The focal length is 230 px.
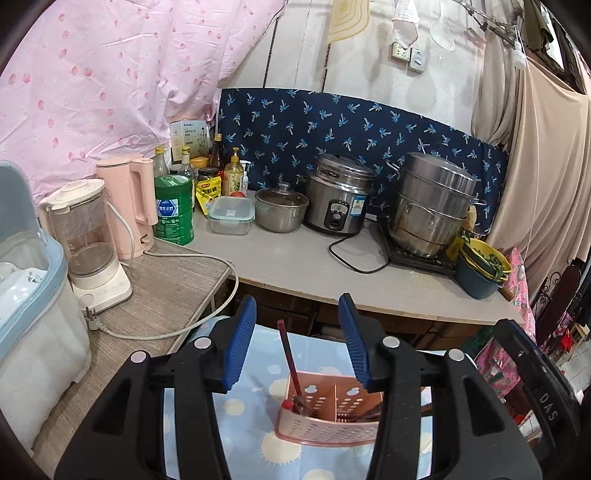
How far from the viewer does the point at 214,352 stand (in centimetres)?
7.4

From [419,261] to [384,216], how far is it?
41.5 centimetres

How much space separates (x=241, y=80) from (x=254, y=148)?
15.12 inches

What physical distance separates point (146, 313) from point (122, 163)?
31.7 centimetres

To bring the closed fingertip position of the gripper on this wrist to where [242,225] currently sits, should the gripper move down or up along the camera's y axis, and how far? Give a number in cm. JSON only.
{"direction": "up", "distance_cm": 7.8}

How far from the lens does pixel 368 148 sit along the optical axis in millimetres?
880

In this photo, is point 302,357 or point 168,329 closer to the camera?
point 168,329

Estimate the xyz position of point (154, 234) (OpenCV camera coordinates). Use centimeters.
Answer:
(-40.7, -1.5, 55.9)

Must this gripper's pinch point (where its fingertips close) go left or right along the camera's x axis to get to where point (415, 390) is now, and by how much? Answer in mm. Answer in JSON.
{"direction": "right", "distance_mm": 36}

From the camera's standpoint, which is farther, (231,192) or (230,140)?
(230,140)

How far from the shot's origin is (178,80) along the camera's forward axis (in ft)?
1.94

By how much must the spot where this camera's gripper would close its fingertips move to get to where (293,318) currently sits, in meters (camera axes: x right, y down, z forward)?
(-0.008, 0.227, 0.589)

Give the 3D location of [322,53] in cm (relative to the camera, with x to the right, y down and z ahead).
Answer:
(12.2, -87.4, 80.1)

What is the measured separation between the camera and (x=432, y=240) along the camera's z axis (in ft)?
2.09

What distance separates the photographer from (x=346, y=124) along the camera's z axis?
0.85 meters

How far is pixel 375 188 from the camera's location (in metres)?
0.98

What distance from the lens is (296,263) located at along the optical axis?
2.057 feet

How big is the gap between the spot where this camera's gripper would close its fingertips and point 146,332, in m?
0.34

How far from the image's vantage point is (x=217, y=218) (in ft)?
2.13

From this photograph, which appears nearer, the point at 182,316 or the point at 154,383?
the point at 154,383

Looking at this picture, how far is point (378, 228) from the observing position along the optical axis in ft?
3.14

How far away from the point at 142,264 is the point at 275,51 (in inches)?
42.31

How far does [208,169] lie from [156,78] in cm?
41.5

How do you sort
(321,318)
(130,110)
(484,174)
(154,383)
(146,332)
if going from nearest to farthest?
(154,383) < (146,332) < (130,110) < (321,318) < (484,174)

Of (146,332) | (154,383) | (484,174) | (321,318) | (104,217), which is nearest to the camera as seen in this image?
(154,383)

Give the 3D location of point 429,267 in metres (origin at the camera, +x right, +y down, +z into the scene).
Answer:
(0.451, 0.096, 0.670)

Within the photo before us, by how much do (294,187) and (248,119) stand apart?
39.3cm
